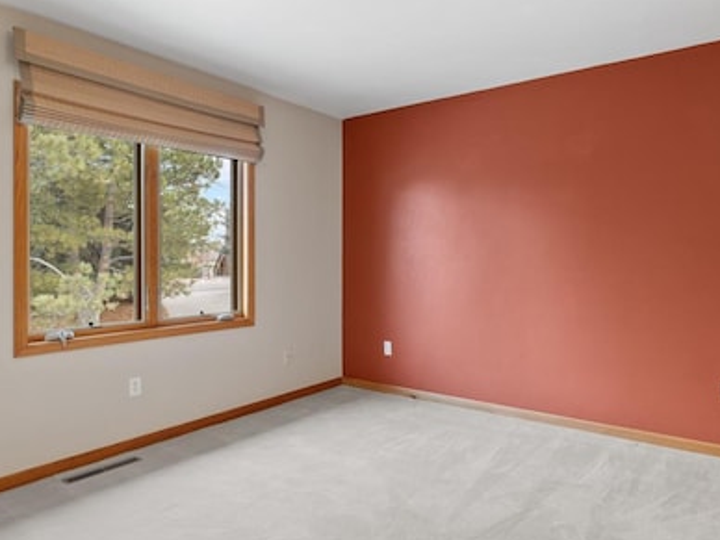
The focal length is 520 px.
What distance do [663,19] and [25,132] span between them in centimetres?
331

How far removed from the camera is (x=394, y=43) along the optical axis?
119 inches

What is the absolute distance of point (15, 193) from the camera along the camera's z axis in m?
2.74

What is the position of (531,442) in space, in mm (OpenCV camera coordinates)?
(1061, 1058, 3145)

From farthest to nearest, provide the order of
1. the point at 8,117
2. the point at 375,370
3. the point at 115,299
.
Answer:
the point at 375,370 → the point at 115,299 → the point at 8,117

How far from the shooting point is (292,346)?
4248 millimetres

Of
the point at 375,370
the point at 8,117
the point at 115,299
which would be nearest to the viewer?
the point at 8,117

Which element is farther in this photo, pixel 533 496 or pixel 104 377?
pixel 104 377

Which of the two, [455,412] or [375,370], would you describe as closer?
[455,412]

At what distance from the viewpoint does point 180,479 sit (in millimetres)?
2766

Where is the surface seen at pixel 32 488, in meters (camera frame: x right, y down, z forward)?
(-1.58, 1.07, 2.71)

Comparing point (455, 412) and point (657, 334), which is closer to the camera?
point (657, 334)

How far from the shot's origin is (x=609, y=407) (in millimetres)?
3237

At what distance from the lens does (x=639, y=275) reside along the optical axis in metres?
3.11

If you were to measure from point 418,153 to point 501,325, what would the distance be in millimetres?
1526

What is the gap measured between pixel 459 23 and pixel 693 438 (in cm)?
271

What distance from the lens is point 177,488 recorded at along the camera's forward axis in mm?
2655

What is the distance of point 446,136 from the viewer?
4.03m

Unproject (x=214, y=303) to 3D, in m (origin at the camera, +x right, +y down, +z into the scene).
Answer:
(-1.02, 0.24, 3.83)

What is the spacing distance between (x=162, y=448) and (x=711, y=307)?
332cm

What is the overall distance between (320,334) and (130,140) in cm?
214

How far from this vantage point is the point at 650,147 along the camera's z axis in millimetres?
3055

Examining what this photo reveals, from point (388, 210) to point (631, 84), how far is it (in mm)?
2032
